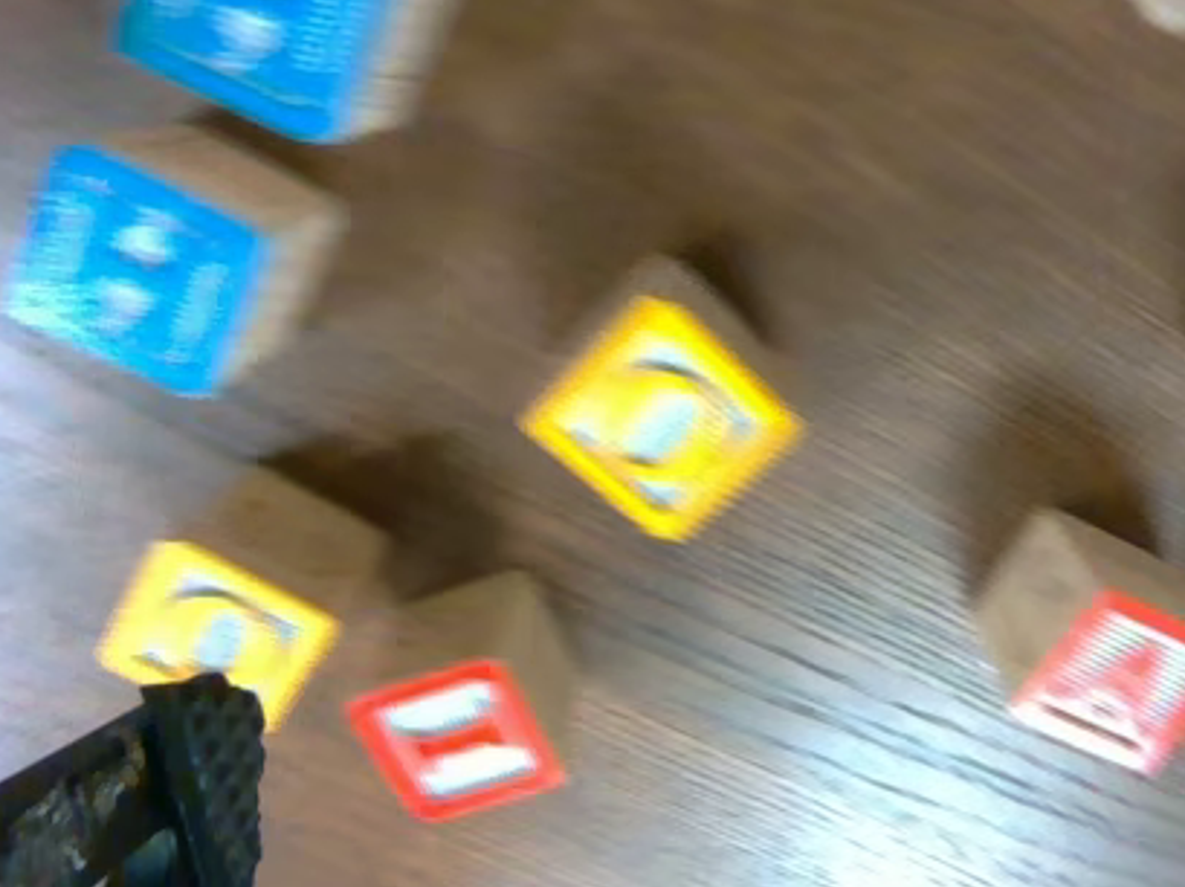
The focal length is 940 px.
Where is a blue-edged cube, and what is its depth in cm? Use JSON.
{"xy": [183, 239], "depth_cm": 13.6}
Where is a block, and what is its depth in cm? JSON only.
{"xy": [294, 1], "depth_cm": 12.5}
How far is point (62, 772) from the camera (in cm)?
6.9
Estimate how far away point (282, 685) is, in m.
0.16
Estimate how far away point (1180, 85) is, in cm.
15.9
